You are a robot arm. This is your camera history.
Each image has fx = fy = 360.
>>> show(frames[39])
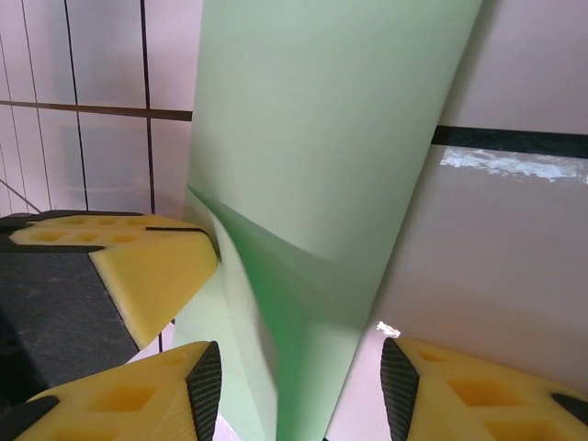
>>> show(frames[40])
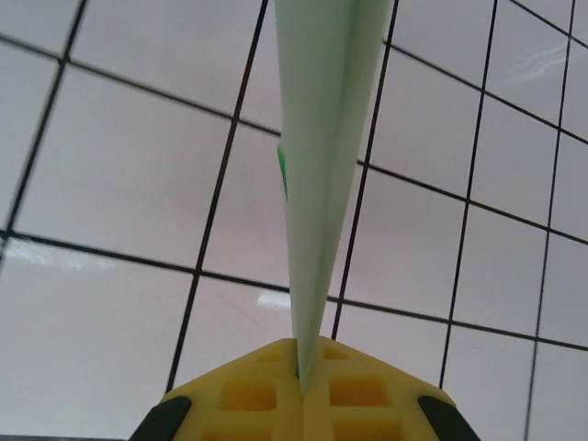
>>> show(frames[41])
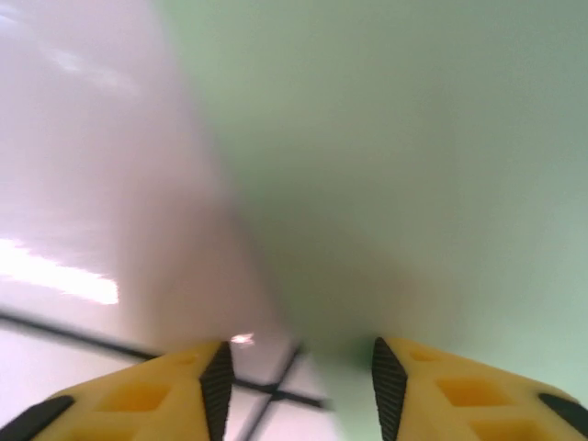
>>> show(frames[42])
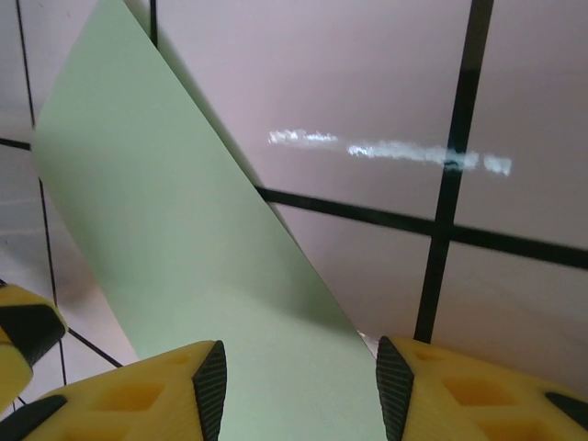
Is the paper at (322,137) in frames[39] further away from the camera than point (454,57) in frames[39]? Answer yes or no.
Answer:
Yes.
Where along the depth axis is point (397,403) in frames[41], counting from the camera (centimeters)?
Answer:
8.0 cm.
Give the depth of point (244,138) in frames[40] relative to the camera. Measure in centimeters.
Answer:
23.6 cm.
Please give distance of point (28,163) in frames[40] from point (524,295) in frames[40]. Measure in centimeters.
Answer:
38.1 cm.
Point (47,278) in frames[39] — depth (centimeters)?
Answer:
10.5 cm.
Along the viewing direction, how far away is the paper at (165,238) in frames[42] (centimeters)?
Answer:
13.7 cm.
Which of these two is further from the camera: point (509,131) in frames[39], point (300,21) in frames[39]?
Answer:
Point (300,21) in frames[39].
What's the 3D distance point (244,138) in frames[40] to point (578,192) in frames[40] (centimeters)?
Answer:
33.5 cm.
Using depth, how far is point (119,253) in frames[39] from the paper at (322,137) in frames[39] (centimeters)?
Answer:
6.8 cm.
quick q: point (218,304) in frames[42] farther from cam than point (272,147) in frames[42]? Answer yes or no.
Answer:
Yes.
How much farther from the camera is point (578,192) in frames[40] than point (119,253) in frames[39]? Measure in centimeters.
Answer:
24.6 cm.
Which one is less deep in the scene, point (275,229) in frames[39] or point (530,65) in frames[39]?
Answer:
Point (530,65) in frames[39].
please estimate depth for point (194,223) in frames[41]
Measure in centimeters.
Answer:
8.4 cm.
